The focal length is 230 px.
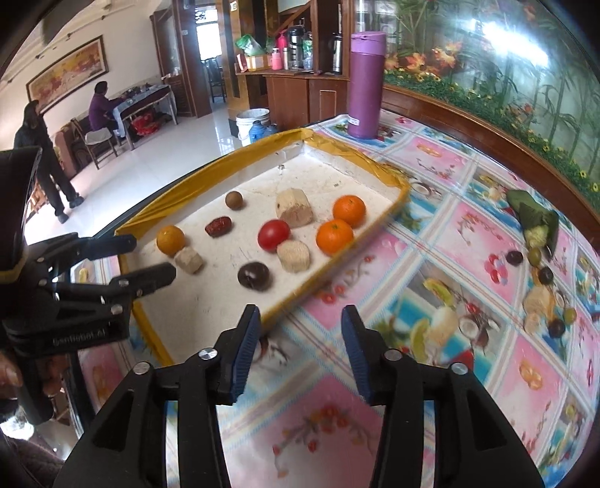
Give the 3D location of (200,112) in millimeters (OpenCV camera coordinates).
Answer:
(-1558, -2199, 2942)

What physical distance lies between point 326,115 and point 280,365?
4.924 feet

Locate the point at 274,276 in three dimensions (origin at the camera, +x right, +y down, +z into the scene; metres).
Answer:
(-0.022, 0.023, 0.208)

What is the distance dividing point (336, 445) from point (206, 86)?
407.4cm

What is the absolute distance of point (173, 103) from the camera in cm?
269.2

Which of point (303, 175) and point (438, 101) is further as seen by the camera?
point (438, 101)

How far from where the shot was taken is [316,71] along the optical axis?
45.39 inches

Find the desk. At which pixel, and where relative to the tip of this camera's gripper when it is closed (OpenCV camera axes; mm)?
(431, 300), offset (122, 10, 54)

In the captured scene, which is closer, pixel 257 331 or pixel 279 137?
pixel 257 331

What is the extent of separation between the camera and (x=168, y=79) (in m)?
2.78

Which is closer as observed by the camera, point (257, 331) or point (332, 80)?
point (257, 331)

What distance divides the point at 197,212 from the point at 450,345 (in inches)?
12.11

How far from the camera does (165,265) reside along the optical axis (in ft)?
0.47

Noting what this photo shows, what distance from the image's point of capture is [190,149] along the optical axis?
215.5 centimetres

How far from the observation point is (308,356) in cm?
16.2

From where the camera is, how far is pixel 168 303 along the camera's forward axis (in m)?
0.19

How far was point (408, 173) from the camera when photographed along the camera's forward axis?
31.5 centimetres

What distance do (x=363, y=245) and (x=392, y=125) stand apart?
0.38 meters
